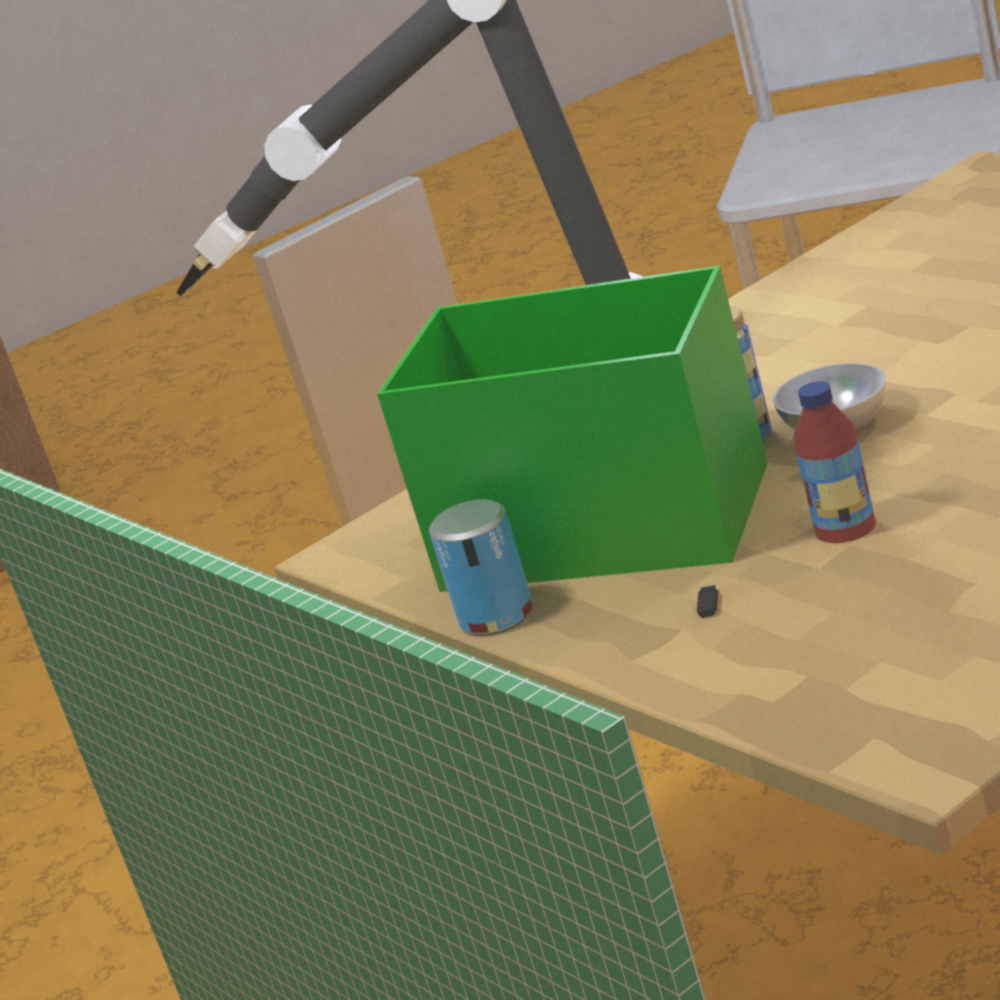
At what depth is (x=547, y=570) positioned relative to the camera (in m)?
2.239

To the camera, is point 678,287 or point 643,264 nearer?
point 678,287

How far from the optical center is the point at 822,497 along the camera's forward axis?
2.141 m

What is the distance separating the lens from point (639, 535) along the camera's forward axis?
2.192 m

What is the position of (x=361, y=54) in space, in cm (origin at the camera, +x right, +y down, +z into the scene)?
(-33.6, -108.1, 561.3)

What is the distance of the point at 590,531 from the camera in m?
2.205

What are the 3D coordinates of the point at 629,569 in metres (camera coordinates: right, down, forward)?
(0.124, 0.067, 2.214)

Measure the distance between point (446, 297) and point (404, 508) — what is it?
1.305 meters

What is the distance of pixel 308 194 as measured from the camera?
5.636 meters

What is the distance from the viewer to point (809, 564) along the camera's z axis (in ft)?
7.013

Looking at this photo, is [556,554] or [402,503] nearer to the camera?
[556,554]

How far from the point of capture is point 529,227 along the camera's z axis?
516.1 centimetres

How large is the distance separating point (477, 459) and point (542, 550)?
11.1cm

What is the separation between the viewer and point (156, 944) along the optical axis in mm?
3012

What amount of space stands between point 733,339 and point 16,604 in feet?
7.013

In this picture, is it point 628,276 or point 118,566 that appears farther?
point 628,276

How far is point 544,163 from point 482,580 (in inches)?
20.87
